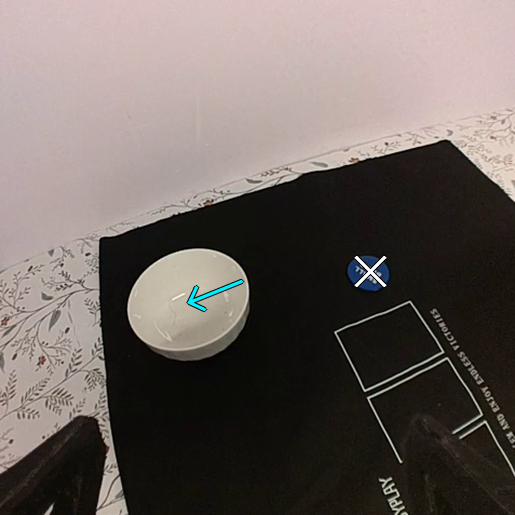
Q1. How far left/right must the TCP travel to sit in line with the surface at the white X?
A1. Right 135 mm

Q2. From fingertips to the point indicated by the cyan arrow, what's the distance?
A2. 299 mm

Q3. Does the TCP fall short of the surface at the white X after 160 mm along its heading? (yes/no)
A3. Yes

